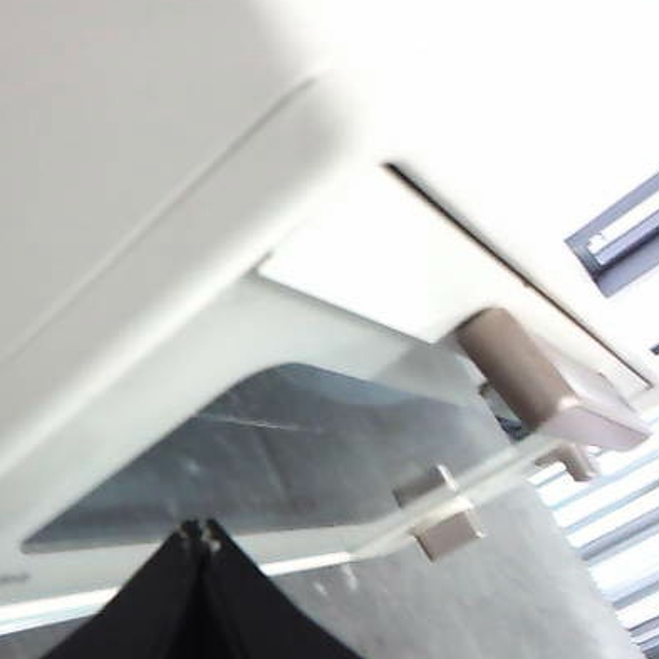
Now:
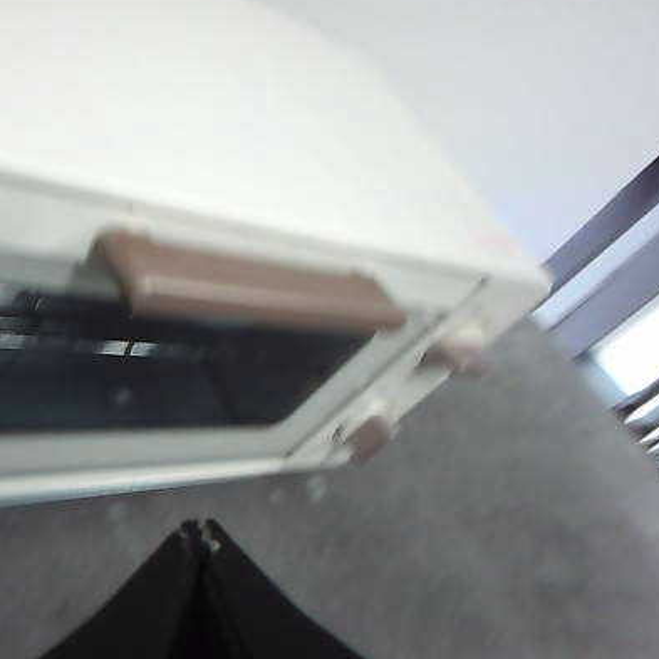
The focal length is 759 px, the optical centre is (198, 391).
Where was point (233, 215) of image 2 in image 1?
[564, 310]
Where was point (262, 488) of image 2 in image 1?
[305, 579]
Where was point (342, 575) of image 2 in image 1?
out of view
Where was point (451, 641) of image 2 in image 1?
out of view
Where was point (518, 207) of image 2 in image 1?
hidden
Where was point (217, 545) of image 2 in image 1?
on the gripper
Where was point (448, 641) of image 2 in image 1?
out of view
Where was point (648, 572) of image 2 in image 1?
out of view
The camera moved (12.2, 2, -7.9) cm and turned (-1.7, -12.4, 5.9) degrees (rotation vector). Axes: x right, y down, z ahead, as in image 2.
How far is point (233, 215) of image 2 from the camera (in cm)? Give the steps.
In image 1: (564, 310)
Lens distortion: small
Without the rotation = (564, 310) rotated by (1.7, 12.4, -5.9) degrees = (782, 222)
Disparity in x = 782 - 233 = 549 px
Pixels from centre = 782 - 198 = 584 px
Depth = (focal length · move right - pixels from centre · move ahead) / disparity = (759 · 12.2 - 584 · (-7.9)) / 549 = (9259.8 - (-4613.6)) / 549 = 13873.4 / 549 = 25.3 cm
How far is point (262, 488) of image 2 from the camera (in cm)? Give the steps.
In image 1: (305, 579)
Lens distortion: small
Without the rotation = (305, 579) rotated by (1.7, 12.4, -5.9) degrees = (498, 544)
Disparity in x = 498 - 262 = 236 px
Pixels from centre = 498 - 198 = 300 px
Depth = (focal length · move right - pixels from centre · move ahead) / disparity = (759 · 12.2 - 300 · (-7.9)) / 236 = (9259.8 - (-2370)) / 236 = 11629.8 / 236 = 49.3 cm
